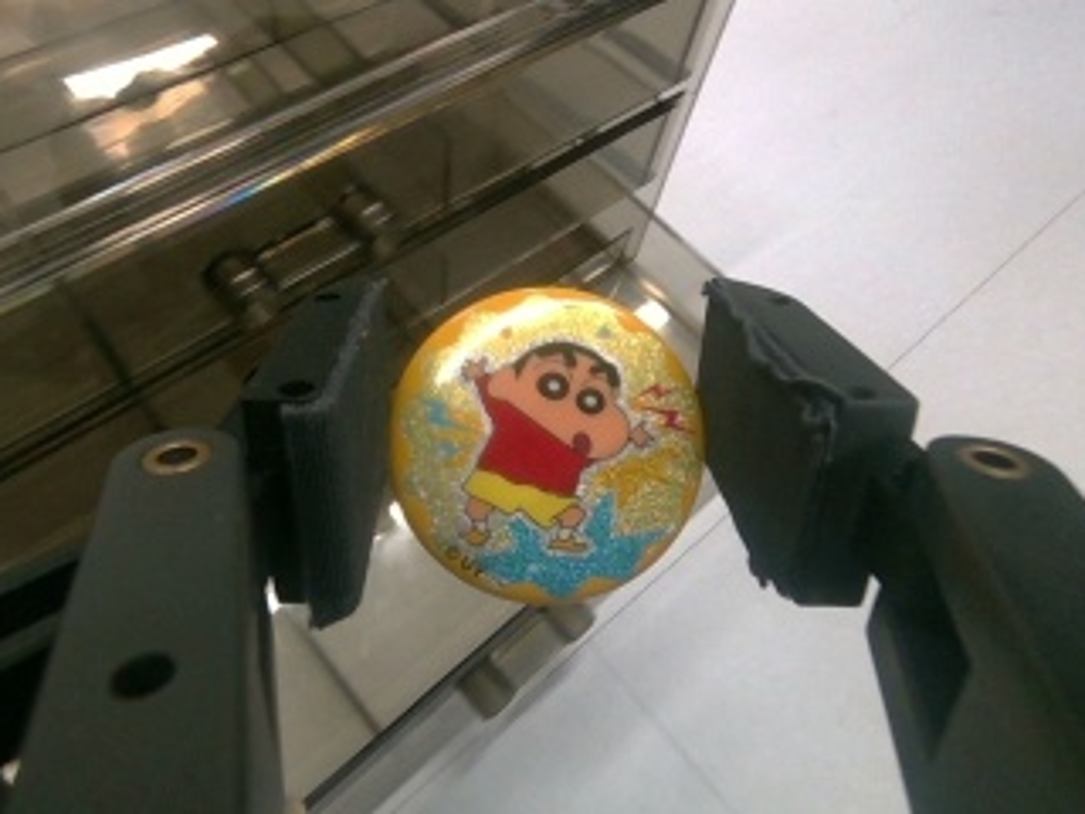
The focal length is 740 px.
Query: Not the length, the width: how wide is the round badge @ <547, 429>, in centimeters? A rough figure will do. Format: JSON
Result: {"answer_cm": 4}
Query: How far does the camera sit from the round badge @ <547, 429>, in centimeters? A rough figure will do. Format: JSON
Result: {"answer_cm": 9}
